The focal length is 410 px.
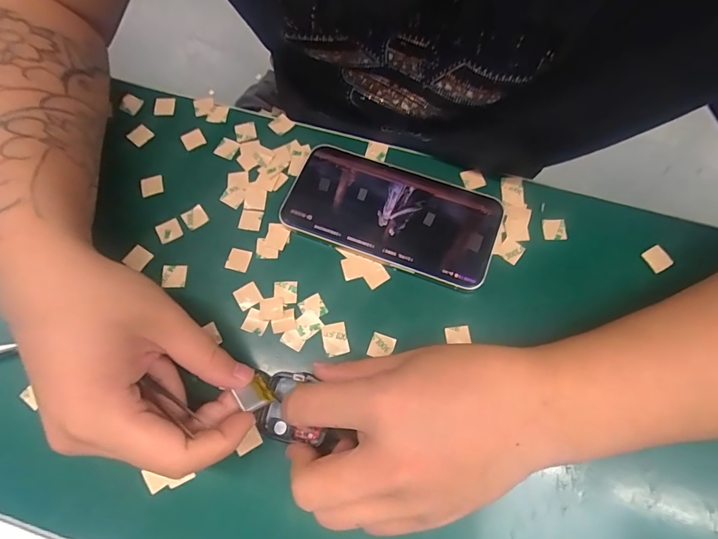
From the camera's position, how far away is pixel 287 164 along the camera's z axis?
12.06 inches

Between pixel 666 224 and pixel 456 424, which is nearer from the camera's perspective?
pixel 456 424

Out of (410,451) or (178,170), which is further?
(178,170)

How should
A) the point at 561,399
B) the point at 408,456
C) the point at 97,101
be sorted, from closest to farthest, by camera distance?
the point at 408,456 → the point at 561,399 → the point at 97,101

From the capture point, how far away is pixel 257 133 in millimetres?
318

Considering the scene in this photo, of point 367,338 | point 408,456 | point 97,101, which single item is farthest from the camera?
point 97,101

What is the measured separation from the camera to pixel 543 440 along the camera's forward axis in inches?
7.37

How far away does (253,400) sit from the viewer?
234 mm

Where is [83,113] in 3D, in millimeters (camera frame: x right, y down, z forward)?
(-178, -101, 274)

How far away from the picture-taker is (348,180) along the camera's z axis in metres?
0.291

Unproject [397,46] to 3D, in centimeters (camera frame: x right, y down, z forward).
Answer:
(2.6, -14.6, 26.6)

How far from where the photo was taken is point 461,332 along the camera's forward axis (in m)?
0.258

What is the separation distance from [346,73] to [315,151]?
0.063 meters

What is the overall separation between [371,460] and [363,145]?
8.80 inches

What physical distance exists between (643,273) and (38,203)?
1.182 feet

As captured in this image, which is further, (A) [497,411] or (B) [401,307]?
(B) [401,307]

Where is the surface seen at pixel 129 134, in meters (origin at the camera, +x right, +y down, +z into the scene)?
(-0.176, -0.104, 0.323)

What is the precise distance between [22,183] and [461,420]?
0.809ft

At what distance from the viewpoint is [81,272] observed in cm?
20.4

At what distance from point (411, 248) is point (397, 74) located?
4.92 inches

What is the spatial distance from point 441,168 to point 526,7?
121mm

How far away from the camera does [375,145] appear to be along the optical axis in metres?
0.309

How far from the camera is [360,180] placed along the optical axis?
11.45 inches
